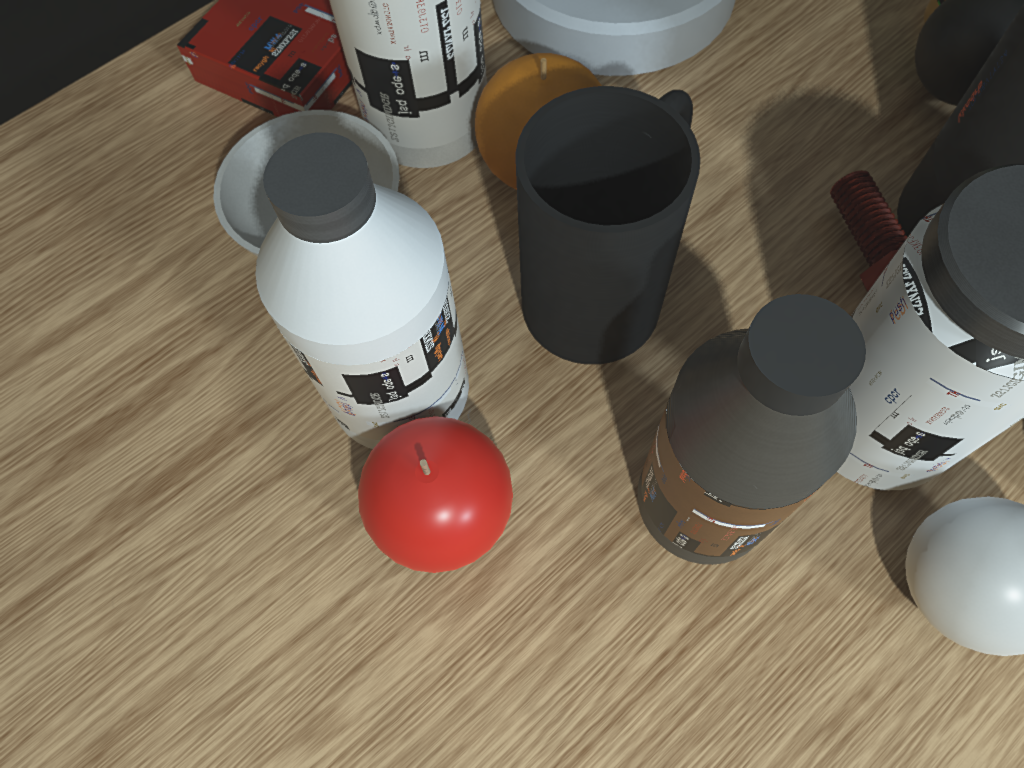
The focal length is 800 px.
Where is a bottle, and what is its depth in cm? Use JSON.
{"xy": [752, 429], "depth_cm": 22.5}
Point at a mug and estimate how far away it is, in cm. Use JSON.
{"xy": [602, 181], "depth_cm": 34.5}
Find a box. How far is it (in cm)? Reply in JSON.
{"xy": [270, 54], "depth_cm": 41.6}
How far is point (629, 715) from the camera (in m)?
0.306
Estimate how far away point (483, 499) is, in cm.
29.3
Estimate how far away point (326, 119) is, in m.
0.397
